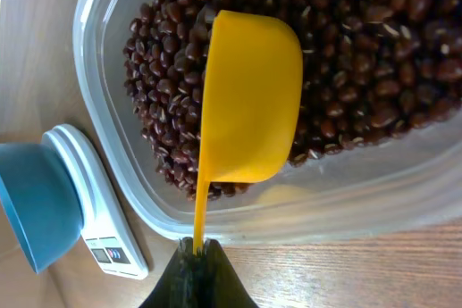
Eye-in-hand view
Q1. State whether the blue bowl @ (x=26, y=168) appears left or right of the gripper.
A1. left

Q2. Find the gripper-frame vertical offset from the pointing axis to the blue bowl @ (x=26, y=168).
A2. Down 7.9cm.

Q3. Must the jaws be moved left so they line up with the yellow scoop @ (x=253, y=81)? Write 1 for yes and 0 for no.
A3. 0

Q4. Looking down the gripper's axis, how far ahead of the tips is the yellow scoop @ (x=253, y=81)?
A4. Approx. 2.1cm.

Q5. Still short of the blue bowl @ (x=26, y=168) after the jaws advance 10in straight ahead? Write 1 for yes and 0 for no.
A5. 0

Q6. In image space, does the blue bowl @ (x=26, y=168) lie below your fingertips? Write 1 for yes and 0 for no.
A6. 0.

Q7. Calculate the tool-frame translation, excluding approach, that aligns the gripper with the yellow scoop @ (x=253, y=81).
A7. Right 1.6cm, then up 5.1cm.

